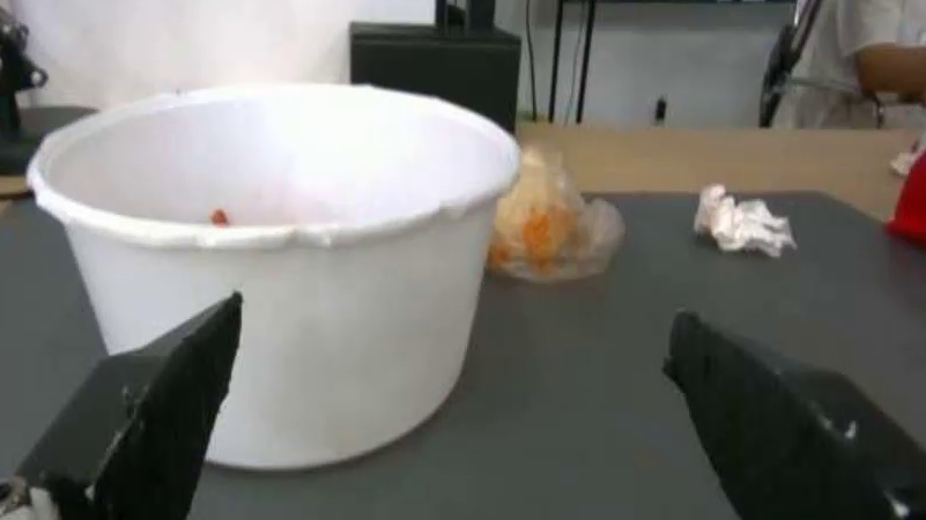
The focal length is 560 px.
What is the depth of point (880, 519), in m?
0.07
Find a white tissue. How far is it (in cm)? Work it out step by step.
Location: (745, 225)
Edge pixels: (697, 209), (796, 246)
Apparent span = √((796 - 697)² + (246 - 209)²) = 106 px
True span ≈ 8.2 cm
Depth = focal length · true span / apparent span = 560 · 8.2 / 106 = 43.3 cm
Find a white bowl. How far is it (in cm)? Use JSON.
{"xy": [360, 193], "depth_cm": 37.4}
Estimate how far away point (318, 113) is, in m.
0.38
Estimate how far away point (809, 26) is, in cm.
200.8
